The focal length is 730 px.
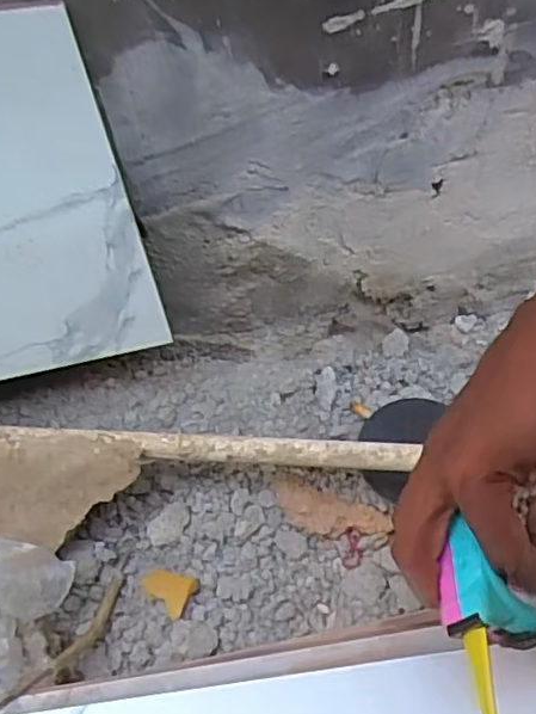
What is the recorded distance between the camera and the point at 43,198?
479 millimetres

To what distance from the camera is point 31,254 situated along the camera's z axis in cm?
50.3

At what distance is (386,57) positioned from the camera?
46.3cm

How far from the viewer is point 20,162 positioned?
0.462 m

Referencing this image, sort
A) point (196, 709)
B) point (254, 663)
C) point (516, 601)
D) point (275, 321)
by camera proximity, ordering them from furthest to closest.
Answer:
1. point (275, 321)
2. point (254, 663)
3. point (196, 709)
4. point (516, 601)

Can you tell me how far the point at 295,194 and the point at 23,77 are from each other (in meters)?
0.188

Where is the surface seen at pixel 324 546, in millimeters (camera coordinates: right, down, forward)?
(45, 151, 568)

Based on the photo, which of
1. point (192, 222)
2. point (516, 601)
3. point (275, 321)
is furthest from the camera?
point (275, 321)

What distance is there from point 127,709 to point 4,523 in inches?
7.97

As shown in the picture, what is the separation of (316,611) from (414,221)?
0.305 metres

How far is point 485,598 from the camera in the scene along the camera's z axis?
31.9cm

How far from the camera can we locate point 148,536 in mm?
592

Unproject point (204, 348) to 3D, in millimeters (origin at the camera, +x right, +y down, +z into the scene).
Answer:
(-54, -7, 635)

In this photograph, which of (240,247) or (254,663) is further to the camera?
(240,247)

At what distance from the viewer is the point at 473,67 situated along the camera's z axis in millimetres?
474

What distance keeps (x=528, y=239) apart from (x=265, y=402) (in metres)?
0.251

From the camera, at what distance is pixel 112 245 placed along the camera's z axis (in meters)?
0.509

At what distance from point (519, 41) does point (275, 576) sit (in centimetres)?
40.7

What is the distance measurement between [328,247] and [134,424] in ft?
0.733

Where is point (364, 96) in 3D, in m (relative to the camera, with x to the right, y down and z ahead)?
(0.061, -0.163, 0.478)

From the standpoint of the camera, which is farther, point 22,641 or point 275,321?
point 275,321

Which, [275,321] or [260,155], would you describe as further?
[275,321]

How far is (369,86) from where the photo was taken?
1.552 feet
